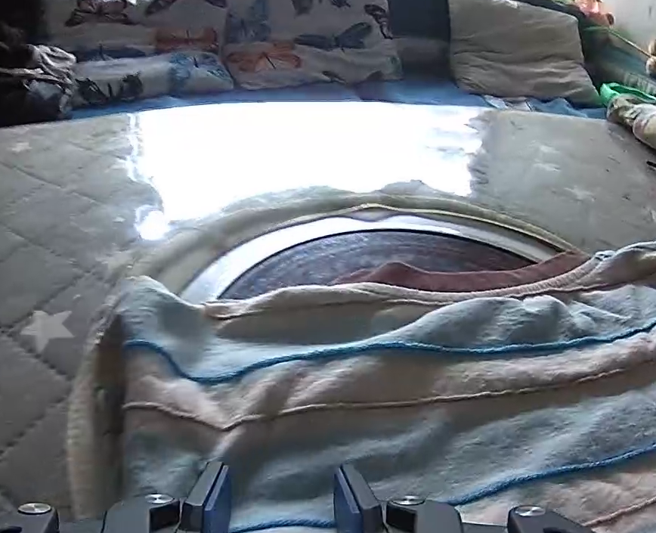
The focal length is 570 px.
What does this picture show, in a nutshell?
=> A robot gripper is positioned near a striped cloth draped over part of a dark round object on a shiny table-like surface, with cushions behind.
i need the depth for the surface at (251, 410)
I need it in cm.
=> ~17.4 centimetres
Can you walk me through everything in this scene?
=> A striped cloth in pale blue and cream lies in front of the gripper, partly covering a dark round object with a light rim. It all rests on a grey surface that reflects a bright patch of light. Cushions, some with winged-insect prints, sit along the back.
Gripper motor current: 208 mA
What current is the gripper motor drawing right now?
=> The gripper motor is drawing 208 mA.
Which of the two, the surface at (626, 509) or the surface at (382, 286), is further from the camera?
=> The surface at (382, 286)
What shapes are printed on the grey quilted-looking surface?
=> It has pale stars printed on it.
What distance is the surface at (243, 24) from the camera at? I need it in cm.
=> ~168.3 centimetres
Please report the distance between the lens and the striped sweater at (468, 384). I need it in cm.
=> ~21.0 centimetres
